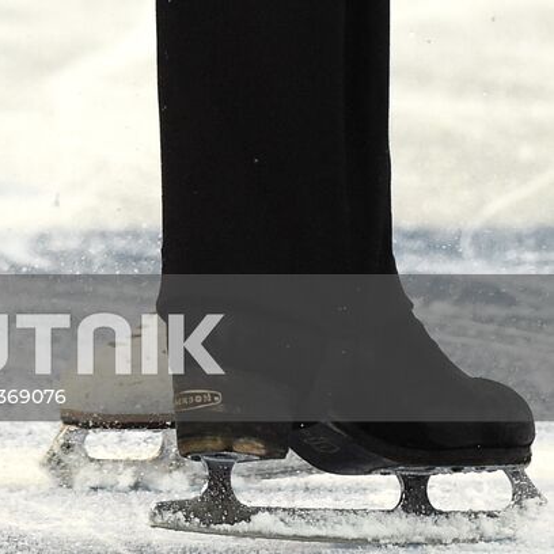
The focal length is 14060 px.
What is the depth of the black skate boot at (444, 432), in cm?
1053.6
